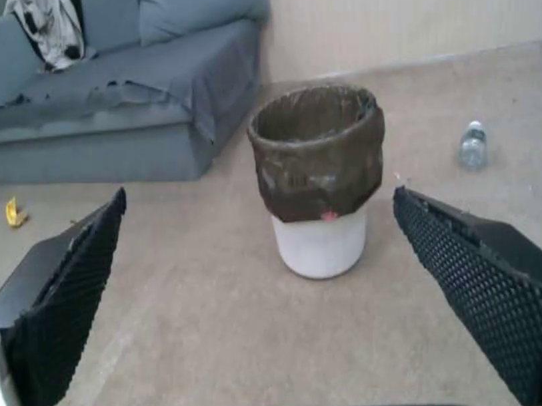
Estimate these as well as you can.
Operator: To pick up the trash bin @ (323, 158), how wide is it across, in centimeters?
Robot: 23.0 centimeters
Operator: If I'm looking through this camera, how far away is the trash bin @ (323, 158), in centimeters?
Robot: 56.5 centimeters
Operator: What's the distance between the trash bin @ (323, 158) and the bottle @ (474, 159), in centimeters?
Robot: 54.7 centimeters
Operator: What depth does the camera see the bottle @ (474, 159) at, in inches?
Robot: 33.2 inches
